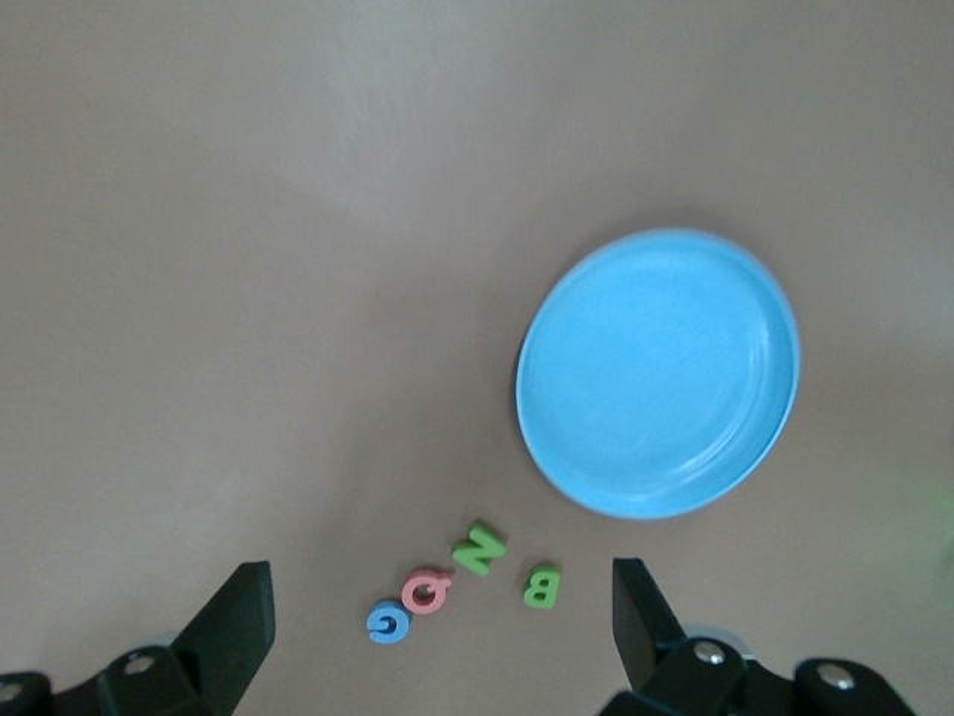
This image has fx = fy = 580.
* **the blue plate at (658,369) est. width:** 198 mm
